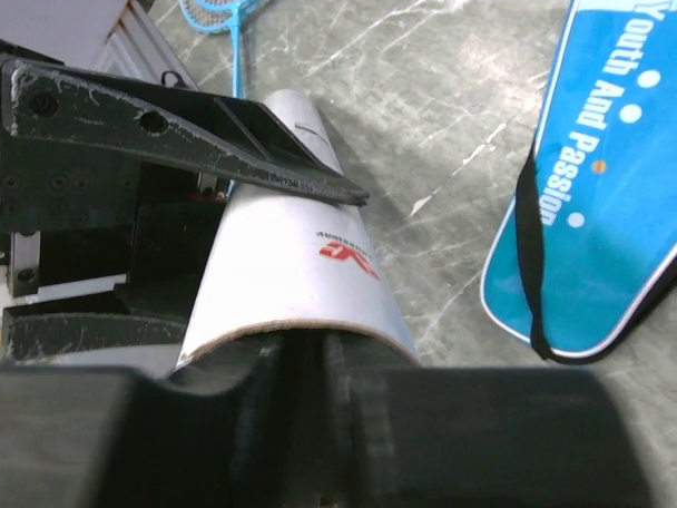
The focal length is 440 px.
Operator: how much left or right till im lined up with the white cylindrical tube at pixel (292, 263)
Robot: Left 0.4 centimeters.
